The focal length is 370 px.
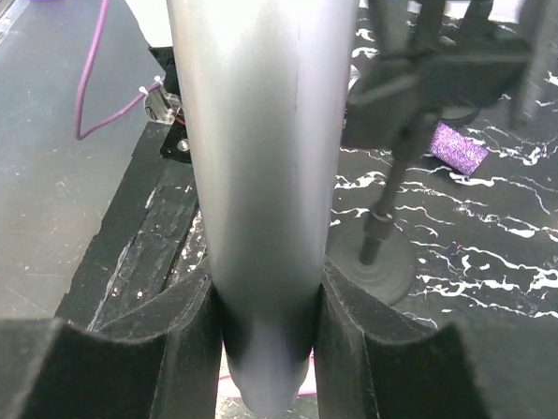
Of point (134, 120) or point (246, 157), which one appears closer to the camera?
point (246, 157)

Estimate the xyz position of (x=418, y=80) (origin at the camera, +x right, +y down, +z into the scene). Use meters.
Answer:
(0.057, -0.052, 0.149)

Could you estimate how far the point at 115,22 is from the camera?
0.666 meters

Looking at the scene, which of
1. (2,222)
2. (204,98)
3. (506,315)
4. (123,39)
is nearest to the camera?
(204,98)

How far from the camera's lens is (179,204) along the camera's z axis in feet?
1.625

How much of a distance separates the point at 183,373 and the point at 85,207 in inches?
19.89

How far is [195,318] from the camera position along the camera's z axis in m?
0.081

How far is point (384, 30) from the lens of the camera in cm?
15.1

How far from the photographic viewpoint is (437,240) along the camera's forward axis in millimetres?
435

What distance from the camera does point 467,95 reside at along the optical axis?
0.150 meters

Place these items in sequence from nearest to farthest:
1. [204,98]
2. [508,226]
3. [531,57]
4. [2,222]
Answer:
[204,98]
[531,57]
[508,226]
[2,222]

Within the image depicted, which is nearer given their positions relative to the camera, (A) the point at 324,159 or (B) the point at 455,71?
(A) the point at 324,159

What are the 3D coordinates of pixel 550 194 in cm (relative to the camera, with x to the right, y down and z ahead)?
(32.7, -1.8, 44.4)

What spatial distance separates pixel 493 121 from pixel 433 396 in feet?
1.783

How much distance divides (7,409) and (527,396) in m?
0.043

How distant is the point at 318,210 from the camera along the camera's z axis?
88 mm

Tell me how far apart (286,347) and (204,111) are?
77 mm

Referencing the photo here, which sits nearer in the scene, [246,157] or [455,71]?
[246,157]

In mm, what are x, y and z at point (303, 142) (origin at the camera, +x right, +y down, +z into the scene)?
(5, -13, 74)

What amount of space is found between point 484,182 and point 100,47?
653 mm

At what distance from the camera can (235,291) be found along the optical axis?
10.1 cm

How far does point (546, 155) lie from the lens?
46.5cm

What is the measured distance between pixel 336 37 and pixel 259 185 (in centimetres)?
3.2
